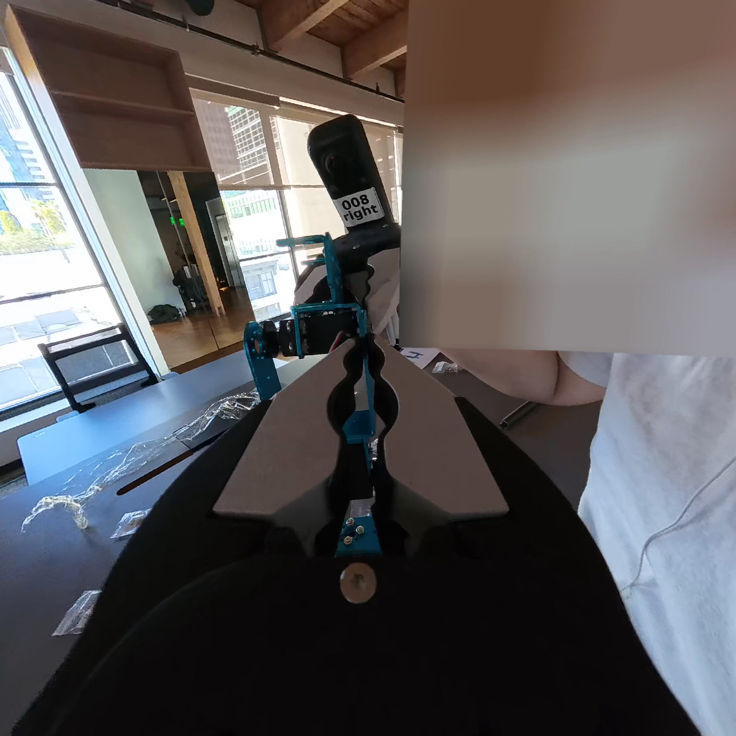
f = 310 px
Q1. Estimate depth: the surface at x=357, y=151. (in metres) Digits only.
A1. 0.23

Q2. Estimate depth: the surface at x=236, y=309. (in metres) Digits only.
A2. 3.16

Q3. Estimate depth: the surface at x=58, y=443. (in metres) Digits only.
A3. 1.41

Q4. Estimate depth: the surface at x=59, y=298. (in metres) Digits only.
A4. 2.64

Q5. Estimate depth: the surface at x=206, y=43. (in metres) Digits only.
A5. 2.77

